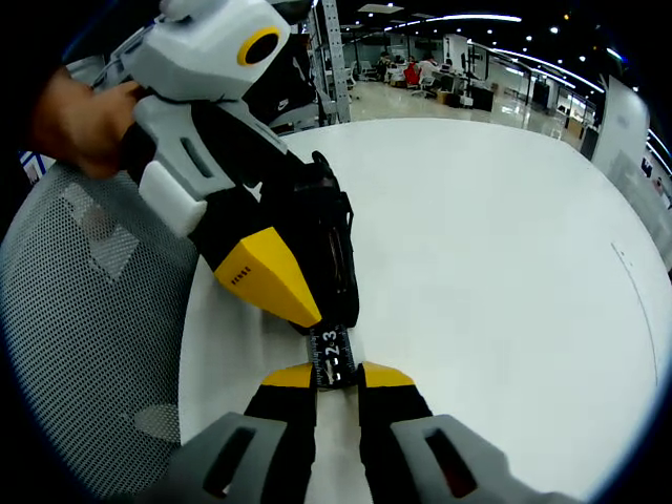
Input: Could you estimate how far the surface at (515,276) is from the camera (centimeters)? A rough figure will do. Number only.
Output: 14
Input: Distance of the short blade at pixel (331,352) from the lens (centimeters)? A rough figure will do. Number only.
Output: 12
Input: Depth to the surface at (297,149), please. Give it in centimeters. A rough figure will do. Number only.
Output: 34
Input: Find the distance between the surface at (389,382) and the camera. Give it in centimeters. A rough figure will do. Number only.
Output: 8
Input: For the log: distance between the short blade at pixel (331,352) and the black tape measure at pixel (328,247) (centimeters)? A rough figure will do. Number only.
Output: 6
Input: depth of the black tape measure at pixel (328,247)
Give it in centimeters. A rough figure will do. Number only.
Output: 10
